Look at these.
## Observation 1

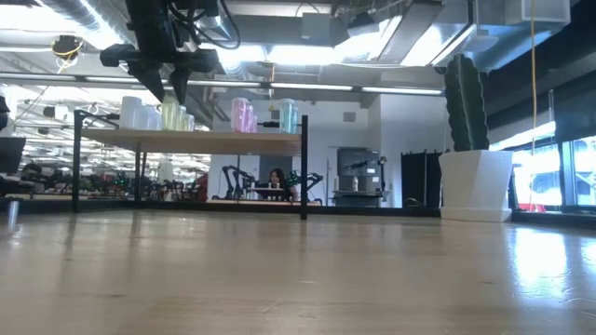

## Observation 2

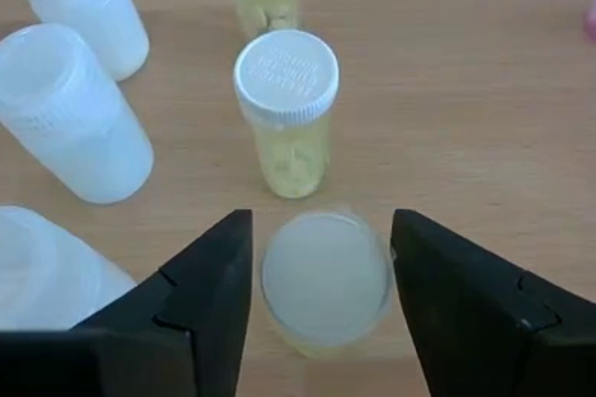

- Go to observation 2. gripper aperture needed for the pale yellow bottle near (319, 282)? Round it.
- The pale yellow bottle near (319, 282) is approximately 3 cm in width.
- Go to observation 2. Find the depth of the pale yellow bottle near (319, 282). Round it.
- From where the picture was taken, the pale yellow bottle near (319, 282) is about 10 cm away.
